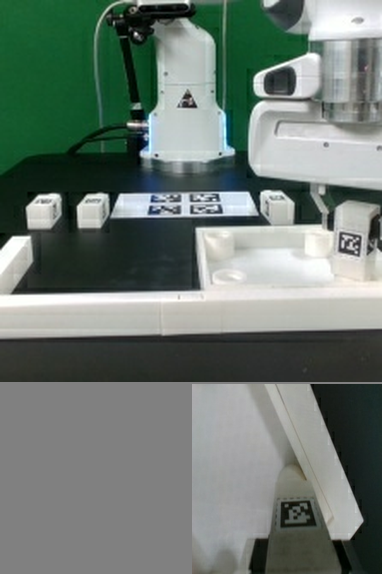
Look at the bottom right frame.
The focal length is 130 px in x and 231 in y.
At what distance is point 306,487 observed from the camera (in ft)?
0.323

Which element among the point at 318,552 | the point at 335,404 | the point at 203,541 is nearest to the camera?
the point at 318,552

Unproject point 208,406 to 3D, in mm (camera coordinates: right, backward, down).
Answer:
(-76, -129, -38)

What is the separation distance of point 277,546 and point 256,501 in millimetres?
90

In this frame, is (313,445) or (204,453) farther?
(204,453)

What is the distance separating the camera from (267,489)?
0.144 meters

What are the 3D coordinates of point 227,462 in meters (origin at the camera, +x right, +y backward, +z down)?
(-0.063, -0.138, -0.009)

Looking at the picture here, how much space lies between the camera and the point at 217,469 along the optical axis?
13.9 centimetres

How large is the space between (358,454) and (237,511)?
0.441 ft

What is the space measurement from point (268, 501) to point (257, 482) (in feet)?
0.054

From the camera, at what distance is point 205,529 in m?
0.150

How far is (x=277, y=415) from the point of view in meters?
0.131

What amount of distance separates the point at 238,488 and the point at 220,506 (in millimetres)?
24

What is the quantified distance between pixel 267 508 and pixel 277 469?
0.028 m

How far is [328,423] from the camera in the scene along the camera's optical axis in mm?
135

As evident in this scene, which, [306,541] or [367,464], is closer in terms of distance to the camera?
[306,541]

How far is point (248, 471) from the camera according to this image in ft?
0.460

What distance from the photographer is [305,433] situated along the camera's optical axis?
10.9cm

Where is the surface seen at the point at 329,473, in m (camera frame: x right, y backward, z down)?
(0.035, -0.114, -0.002)

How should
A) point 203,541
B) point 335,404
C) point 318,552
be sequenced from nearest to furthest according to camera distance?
point 318,552 < point 335,404 < point 203,541

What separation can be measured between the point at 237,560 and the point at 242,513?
0.035 metres

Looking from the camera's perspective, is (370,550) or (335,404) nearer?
(335,404)

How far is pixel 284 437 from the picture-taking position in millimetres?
135
